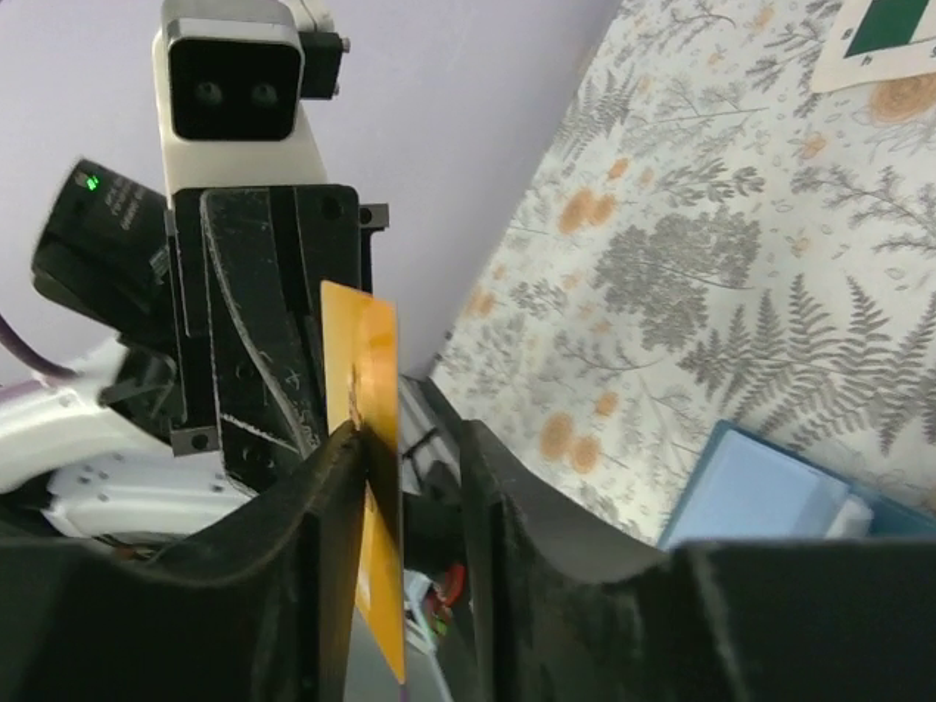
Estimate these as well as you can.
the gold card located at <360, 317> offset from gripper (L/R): 1.1 centimetres to the left
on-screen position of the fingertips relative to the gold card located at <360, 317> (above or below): below
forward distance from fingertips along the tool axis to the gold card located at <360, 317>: 0.9 centimetres
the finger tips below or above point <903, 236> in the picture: below
